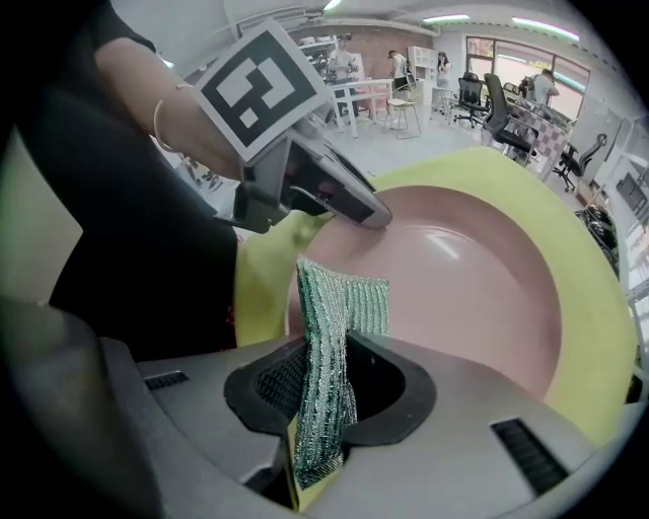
- Tell me how far it is between the surface at (274, 170) and the plate at (467, 284). (in centimetres) No need to be exact. Leave out the unit.
= 20
- Need depth of the surface at (268, 290) from the camera. (in centimetres) No need to be exact. Leave out the unit.
= 18
- the depth at the plate at (467, 284)? (in centimetres) No need to be exact. Leave out the unit.
= 13
- Tell me the distance from the viewpoint to the surface at (255, 136). (in centimetres) No need to be exact. Leave out the unit.
= 7
- For this image, determine the depth of the surface at (274, 170). (in centimetres) No need to be exact. Leave out the unit.
= 9
